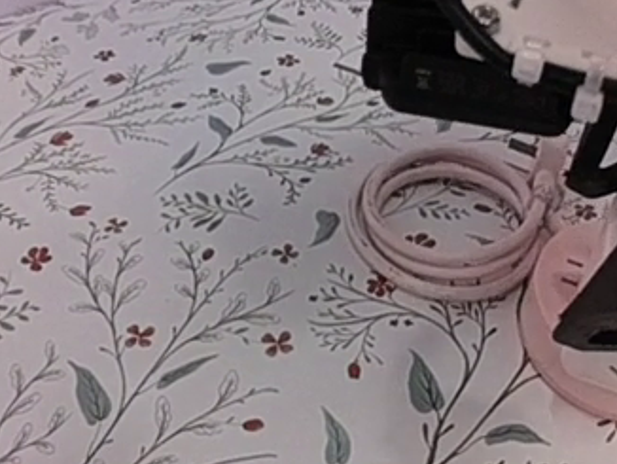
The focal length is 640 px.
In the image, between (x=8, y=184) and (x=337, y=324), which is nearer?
(x=337, y=324)

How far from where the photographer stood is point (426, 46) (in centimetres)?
14.1

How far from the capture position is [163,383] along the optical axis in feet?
0.870

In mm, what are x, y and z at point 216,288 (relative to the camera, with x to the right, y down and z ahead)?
(-44, 27, 304)

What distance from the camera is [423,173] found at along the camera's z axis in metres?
0.364

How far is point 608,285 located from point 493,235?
17.2 cm

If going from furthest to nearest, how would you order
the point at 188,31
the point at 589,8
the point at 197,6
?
the point at 197,6
the point at 188,31
the point at 589,8

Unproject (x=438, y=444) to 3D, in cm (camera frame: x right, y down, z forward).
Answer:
(5.1, 8.5, 24.5)

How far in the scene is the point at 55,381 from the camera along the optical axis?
0.864ft

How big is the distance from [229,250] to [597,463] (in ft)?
0.651

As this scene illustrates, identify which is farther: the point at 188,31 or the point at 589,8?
the point at 188,31

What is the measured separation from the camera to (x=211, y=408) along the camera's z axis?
257 millimetres

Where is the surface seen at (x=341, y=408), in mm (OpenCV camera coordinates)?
(13, 72, 258)

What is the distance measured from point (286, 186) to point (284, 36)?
0.600 feet

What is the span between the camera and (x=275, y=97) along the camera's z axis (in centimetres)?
42.3

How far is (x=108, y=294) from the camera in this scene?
300mm

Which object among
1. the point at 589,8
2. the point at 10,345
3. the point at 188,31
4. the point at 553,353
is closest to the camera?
the point at 589,8

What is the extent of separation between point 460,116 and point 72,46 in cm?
41.8

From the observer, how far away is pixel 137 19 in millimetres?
513

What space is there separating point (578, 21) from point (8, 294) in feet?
0.915

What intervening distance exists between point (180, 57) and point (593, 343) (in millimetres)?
368

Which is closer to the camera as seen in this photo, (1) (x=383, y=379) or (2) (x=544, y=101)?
(2) (x=544, y=101)

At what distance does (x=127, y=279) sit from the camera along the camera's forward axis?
307 millimetres
